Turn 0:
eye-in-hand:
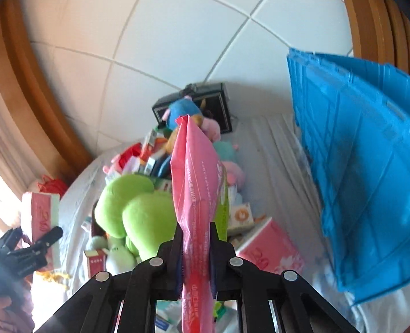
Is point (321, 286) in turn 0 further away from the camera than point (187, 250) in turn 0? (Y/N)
Y.
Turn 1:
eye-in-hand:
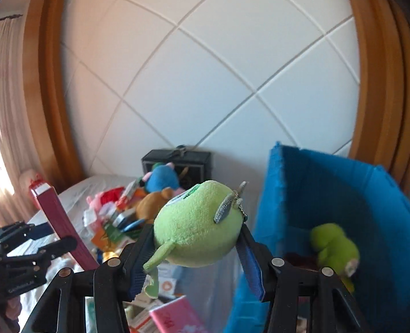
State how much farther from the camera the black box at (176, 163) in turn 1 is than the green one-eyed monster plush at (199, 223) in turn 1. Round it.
63 cm.
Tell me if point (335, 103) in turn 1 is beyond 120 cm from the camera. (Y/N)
N.
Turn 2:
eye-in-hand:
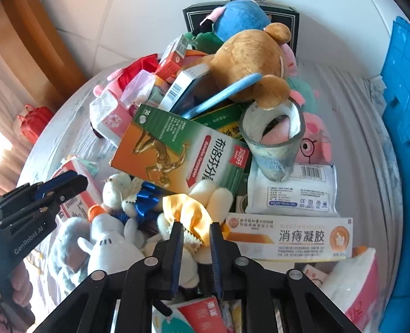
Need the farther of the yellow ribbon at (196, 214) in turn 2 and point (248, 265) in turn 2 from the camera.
The yellow ribbon at (196, 214) in turn 2.
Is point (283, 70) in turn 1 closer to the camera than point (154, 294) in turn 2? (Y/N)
N.
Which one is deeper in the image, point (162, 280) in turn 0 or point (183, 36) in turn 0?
Point (183, 36) in turn 0.
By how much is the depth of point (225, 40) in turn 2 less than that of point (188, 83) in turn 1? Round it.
44 cm.
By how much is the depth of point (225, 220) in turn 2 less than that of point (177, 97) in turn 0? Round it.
51 cm.
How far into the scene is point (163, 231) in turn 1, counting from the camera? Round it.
10 cm.
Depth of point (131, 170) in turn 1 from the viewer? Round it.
100 cm.
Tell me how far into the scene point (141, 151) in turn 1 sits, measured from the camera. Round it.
92 cm.
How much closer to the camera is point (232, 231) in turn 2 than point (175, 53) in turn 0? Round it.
46 cm.
